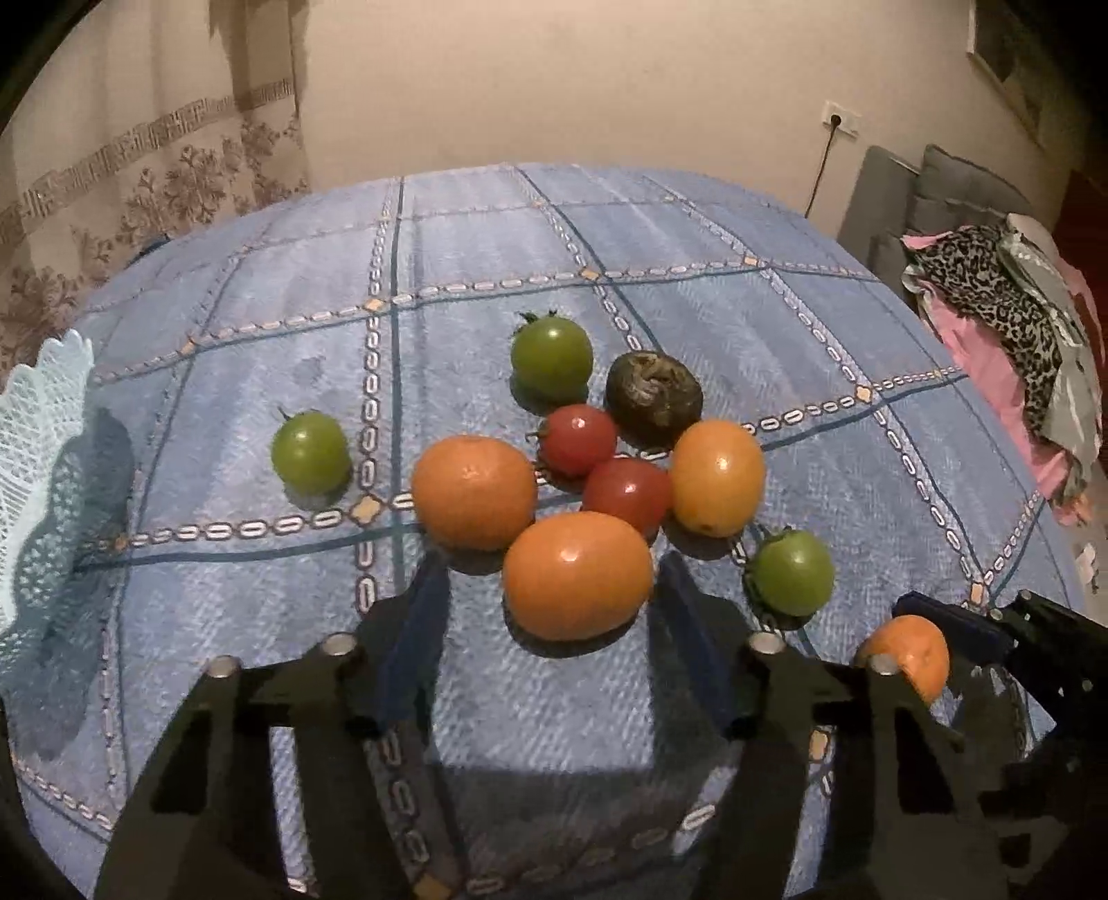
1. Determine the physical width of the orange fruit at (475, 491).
37 mm
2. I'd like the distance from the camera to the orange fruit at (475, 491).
116 mm
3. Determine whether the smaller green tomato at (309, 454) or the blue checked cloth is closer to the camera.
The smaller green tomato
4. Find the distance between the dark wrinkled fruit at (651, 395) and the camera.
158 mm
